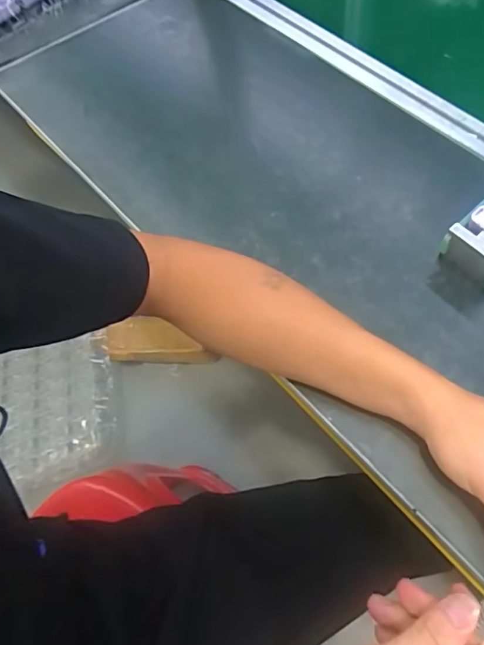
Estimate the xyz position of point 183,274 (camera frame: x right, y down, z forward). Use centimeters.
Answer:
(-3.5, -3.7, 34.1)

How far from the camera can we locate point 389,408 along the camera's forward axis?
30.7 centimetres

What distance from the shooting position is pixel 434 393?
0.29m

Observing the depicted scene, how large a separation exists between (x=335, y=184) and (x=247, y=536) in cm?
34.9

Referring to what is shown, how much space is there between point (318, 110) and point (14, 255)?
0.37m

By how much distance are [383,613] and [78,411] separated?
2.947ft

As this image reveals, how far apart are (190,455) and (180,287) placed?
0.84 m

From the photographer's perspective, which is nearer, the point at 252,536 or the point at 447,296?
the point at 447,296

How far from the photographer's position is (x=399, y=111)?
469mm

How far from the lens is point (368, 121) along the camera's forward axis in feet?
1.56

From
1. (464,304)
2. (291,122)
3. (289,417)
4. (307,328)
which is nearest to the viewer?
(307,328)

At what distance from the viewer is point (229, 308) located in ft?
1.11

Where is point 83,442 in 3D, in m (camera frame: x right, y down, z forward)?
(-0.293, 0.230, 1.075)

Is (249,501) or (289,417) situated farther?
(289,417)

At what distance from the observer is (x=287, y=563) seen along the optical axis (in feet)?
1.50

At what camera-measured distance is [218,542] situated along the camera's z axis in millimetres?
476

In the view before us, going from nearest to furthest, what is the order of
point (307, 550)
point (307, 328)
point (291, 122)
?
point (307, 328) → point (307, 550) → point (291, 122)

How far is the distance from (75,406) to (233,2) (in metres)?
0.85

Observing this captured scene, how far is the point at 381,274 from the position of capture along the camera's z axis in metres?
0.39

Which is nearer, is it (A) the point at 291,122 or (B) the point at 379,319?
(B) the point at 379,319

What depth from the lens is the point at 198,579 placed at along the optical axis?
457 mm

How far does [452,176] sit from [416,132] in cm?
7.0

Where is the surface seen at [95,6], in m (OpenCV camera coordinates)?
(-0.183, -0.423, 0.631)
